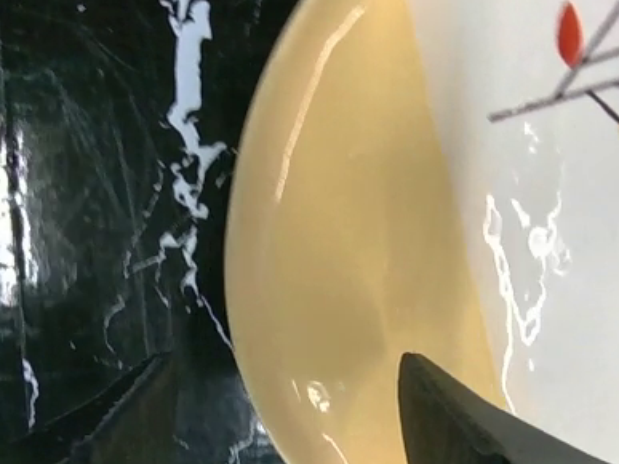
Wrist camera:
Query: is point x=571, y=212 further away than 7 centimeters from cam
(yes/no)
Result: yes
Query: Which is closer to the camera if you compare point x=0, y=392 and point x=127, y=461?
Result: point x=127, y=461
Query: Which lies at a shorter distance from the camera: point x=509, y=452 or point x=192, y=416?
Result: point x=509, y=452
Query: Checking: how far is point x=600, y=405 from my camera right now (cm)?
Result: 17 centimeters
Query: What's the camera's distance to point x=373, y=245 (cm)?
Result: 16 centimeters
